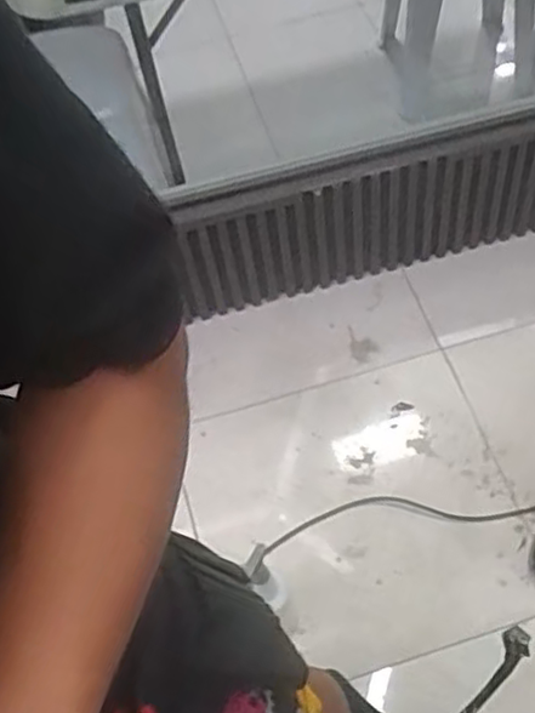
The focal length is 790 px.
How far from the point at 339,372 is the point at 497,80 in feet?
4.313

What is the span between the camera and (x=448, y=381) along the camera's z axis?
5.336 ft

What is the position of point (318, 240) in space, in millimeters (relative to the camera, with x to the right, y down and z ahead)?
(110, -233, 1697)

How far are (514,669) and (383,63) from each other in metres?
1.701

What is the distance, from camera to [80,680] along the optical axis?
301 mm

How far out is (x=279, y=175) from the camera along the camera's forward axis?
1.571 meters

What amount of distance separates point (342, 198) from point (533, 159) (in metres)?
0.401

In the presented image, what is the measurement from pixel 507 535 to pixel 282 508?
43.5cm

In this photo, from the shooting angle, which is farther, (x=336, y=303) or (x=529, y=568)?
(x=336, y=303)

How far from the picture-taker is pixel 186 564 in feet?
1.856

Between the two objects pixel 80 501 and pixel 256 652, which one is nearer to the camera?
pixel 80 501

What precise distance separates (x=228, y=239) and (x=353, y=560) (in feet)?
2.253

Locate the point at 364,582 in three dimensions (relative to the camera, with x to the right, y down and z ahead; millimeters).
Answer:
(179, 419, 1401)

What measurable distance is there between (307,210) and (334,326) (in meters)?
0.255

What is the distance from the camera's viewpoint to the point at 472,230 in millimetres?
1788

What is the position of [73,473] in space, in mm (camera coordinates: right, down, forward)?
(-79, 49, 326)

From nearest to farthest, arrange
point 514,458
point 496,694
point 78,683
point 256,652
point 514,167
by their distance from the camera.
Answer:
1. point 78,683
2. point 256,652
3. point 496,694
4. point 514,458
5. point 514,167

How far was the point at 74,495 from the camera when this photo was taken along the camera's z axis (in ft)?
1.062

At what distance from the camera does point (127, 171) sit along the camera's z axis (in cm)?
34.0

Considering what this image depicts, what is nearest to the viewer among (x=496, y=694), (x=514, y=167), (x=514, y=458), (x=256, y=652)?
(x=256, y=652)

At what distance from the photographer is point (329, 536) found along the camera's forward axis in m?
1.467

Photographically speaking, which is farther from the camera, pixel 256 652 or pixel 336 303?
pixel 336 303

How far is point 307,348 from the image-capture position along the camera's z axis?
1722 millimetres
